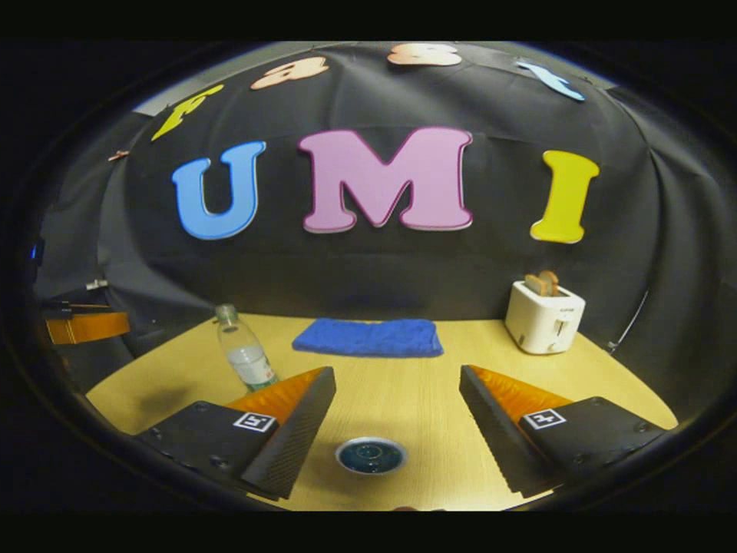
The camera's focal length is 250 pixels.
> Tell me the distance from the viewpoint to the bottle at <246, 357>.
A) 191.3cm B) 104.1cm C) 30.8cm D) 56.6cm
C
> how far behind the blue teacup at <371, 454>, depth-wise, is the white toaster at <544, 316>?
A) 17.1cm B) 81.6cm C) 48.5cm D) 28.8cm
A
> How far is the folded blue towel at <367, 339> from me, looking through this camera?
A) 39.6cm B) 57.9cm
B
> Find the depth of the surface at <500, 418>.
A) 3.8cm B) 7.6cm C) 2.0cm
B
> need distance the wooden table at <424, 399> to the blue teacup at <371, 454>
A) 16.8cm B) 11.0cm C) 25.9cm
A
